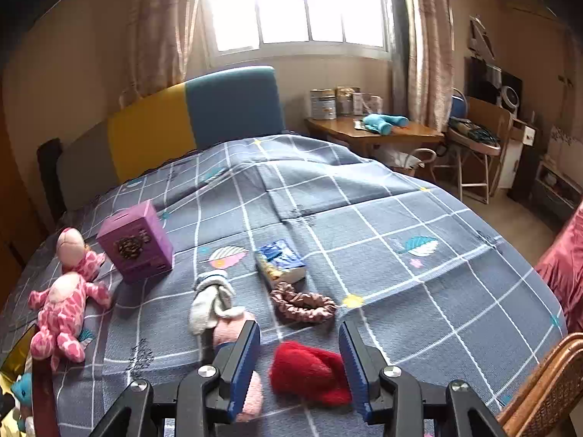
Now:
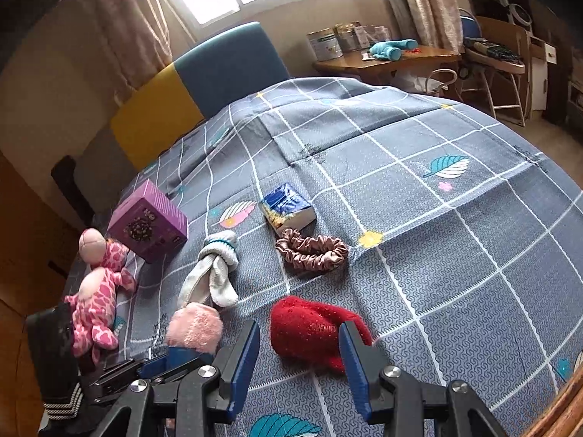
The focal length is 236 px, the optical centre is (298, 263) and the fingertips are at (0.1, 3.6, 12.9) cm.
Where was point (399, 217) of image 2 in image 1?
[377, 285]
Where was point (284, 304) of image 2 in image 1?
[287, 346]
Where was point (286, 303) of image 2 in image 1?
[288, 346]
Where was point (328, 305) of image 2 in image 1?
[324, 351]
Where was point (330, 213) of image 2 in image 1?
[319, 274]
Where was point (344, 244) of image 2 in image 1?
[333, 303]
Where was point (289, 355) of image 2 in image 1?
[285, 391]
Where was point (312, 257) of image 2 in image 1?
[304, 310]
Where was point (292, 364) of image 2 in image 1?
[285, 399]
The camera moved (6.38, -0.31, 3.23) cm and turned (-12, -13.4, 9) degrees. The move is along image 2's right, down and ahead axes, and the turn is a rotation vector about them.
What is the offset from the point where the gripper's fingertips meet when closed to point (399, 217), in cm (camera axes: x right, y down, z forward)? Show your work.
Same point in image 1: (377, 285)
Lens distortion: too large to triangulate
Estimated depth ~ 24.9 cm
Right of the camera ~ 11.6 cm
Down from the camera ~ -5.3 cm
From the fingertips = (right, down, depth) - fingertips = (11.6, -5.3, 24.9) - (0.1, 3.6, 12.9) = (11.5, -8.9, 12.0) cm
If I closed now, would that point be between the fingertips? no
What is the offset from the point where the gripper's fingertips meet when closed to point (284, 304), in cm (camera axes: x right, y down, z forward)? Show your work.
Same point in image 1: (287, 346)
Lens distortion: small
Corrected for the turn = (287, 346) rotated by (12, 13.4, -9) degrees = (351, 291)
Parallax in x = 351 - 284 = 67 px
Pixels from centre = 351 - 298 = 53 px
Depth = (focal length * move right - pixels from centre * move ahead) / parallax = (236 * 6.38 - 53 * 3.23) / 67 = (1505.68 - 171.19) / 67 = 1334.49 / 67 = 19.9 cm
Right of the camera = (x - centre x) * depth / focal length = (284 - 298) * 19.9 / 236 = -1.2 cm
Down from the camera = (y - centre y) * depth / focal length = (304 - 263) * 19.9 / 236 = 3.5 cm
From the fingertips = (right, down, depth) - fingertips = (-1.2, 3.5, 19.9) - (0.1, 3.6, 12.9) = (-1.3, -0.1, 7.0) cm
If I closed now, would that point be between the fingertips? no
